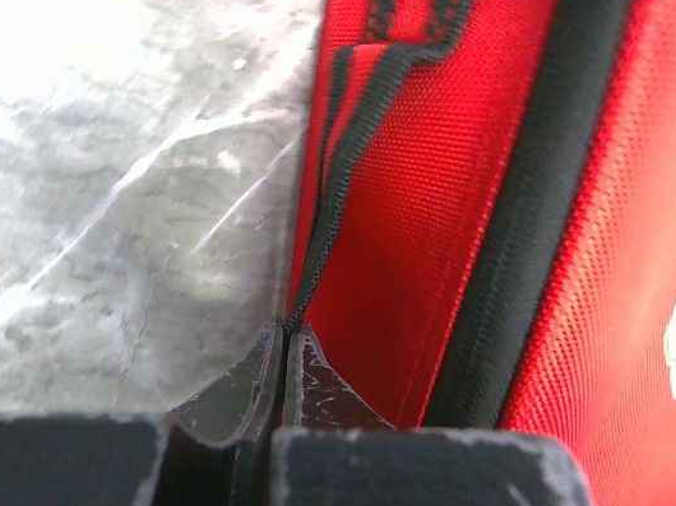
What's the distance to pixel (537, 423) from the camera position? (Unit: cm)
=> Looks like 11.2 cm.
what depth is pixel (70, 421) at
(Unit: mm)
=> 33 mm, roughly.
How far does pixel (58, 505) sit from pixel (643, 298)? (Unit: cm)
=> Close to 13.4 cm.
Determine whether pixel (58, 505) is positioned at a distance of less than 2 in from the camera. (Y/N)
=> Y.
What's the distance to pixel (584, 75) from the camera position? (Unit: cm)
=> Close to 9.5 cm.
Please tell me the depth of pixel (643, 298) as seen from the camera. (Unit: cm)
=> The camera is 12.6 cm from pixel (643, 298).
